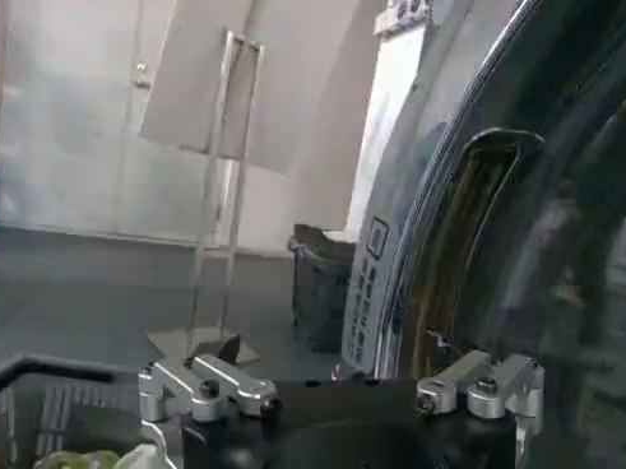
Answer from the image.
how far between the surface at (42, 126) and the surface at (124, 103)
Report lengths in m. Looks like 0.40 metres.
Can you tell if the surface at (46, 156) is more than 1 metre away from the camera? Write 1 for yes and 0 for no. 1
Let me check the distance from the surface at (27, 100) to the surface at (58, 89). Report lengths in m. I get 0.14 metres.
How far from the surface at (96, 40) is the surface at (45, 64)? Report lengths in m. Just about 0.26 metres.
